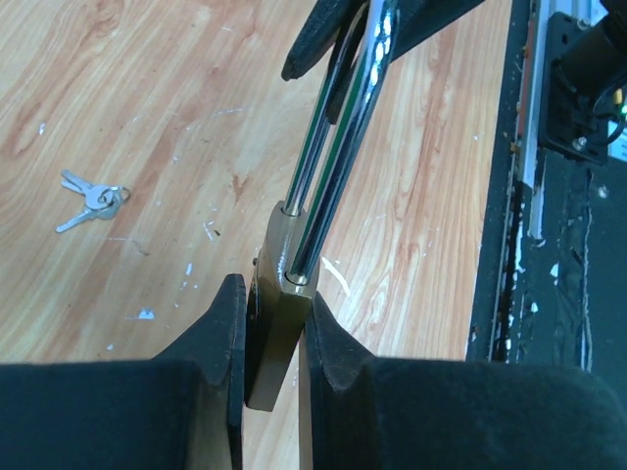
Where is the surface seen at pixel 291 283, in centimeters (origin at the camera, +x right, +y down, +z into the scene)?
(-0.6, 1.2, 10.7)

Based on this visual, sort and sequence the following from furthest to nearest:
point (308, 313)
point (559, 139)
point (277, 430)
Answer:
point (559, 139) > point (277, 430) > point (308, 313)

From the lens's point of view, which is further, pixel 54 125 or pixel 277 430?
pixel 54 125

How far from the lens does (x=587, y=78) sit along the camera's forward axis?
43.4 cm

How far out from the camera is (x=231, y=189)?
0.319 m

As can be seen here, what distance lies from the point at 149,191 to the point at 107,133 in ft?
0.191

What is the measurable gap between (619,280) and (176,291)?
14.62 inches

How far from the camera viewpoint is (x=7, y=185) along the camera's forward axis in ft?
0.898

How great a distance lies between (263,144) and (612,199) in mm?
336

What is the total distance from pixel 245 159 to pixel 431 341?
0.197m

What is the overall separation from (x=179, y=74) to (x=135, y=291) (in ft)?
0.613

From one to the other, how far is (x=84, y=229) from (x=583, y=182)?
438mm

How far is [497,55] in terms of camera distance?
462mm

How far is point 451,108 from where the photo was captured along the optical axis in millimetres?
414

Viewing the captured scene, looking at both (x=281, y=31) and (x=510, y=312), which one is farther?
(x=281, y=31)

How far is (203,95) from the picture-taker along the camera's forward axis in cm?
34.4

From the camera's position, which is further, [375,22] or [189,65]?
[189,65]

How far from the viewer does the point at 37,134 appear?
0.962ft

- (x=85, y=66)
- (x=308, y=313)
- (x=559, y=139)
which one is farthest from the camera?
(x=559, y=139)

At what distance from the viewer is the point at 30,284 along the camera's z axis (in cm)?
25.5

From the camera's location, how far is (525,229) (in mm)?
382

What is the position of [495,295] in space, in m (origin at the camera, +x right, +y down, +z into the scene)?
(0.151, 0.050, 0.364)

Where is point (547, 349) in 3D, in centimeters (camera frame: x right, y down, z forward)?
(18.1, 8.9, 34.0)
